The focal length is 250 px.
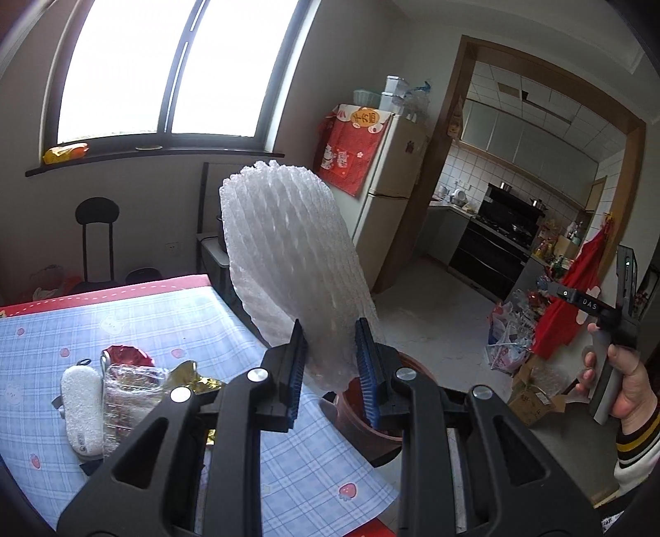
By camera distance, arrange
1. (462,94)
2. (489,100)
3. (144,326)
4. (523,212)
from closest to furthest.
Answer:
(144,326) → (462,94) → (489,100) → (523,212)

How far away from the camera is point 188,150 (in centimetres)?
106.5

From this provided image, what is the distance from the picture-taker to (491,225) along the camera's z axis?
2704 mm

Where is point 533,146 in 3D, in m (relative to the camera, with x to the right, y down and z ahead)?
(2.506, -1.467, 2.113)

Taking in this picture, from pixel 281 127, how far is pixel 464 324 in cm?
224.0

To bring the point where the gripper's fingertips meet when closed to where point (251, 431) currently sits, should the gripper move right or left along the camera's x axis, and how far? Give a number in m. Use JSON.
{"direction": "left", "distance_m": 0.021}

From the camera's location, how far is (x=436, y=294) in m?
2.470

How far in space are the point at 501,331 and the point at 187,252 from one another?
2543 mm

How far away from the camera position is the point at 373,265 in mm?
1890

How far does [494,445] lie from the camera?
1.63 inches

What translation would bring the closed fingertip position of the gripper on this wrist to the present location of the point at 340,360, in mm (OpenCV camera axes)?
(5, 9, -20)

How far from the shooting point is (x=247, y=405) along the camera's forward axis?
0.063 m

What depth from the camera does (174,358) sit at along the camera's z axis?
38.0 centimetres

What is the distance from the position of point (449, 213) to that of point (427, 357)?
200.1 centimetres

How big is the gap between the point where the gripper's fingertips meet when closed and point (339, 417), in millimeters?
435

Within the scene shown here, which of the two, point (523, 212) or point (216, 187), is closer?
point (216, 187)

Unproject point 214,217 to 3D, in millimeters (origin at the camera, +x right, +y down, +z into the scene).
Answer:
(-704, -290, 1416)

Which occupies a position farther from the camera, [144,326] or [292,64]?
[292,64]

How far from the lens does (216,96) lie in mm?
1135

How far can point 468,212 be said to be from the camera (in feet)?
9.533

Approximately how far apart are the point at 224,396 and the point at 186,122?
1542mm

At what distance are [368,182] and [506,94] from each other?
215.5cm

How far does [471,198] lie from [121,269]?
3904 mm

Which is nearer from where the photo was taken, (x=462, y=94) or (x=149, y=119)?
(x=149, y=119)

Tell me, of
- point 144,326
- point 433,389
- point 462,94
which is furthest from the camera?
point 462,94

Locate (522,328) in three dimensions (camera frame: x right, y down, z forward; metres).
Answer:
(1.741, 0.575, 1.773)

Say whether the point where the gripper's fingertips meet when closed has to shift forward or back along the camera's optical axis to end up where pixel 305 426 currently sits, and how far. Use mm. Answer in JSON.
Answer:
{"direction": "forward", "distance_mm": 197}
